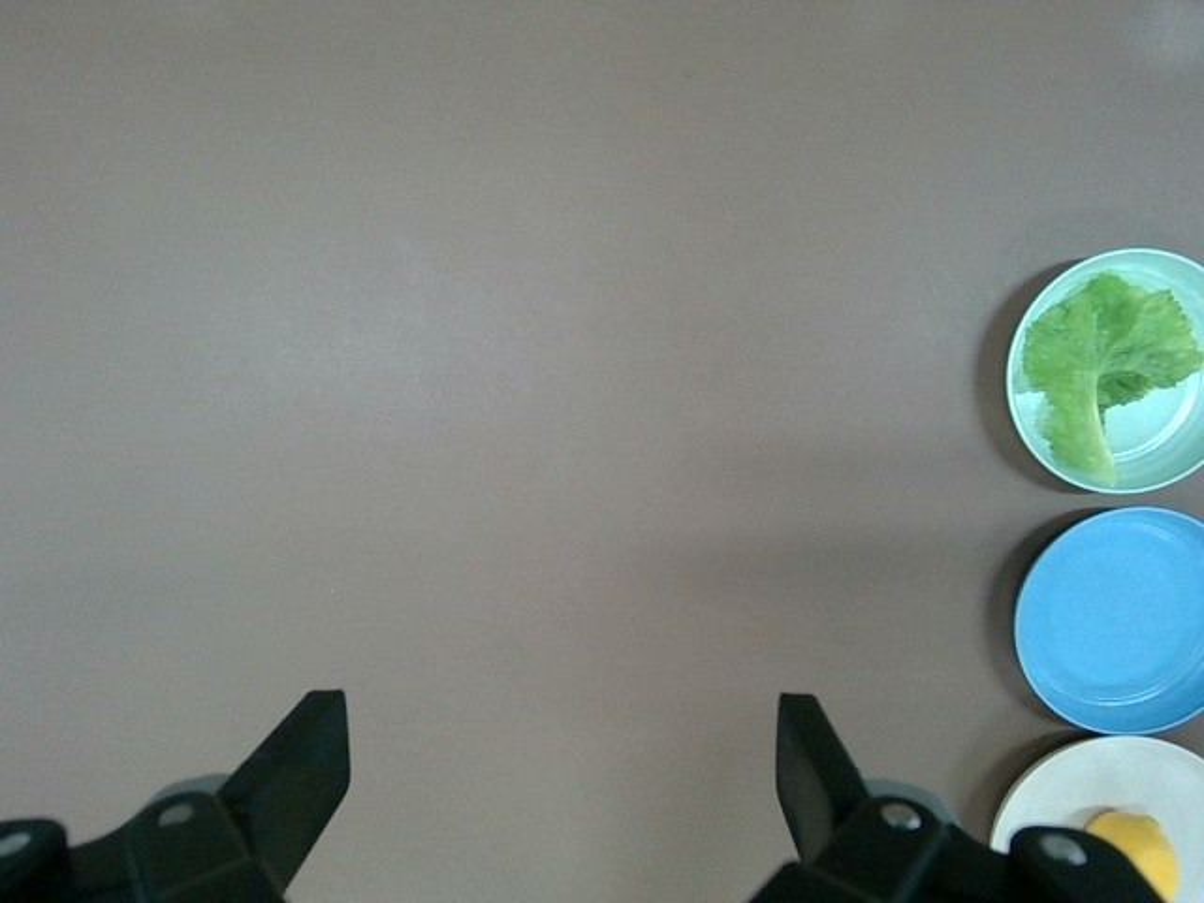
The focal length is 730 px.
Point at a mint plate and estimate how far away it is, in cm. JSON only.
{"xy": [1161, 443], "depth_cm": 61.4}
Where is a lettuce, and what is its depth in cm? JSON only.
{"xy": [1103, 367], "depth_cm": 59.8}
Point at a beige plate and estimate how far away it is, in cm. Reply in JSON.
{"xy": [1063, 792], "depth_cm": 64.1}
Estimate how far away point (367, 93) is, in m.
0.600
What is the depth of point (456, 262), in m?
0.613
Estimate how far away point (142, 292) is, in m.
0.618
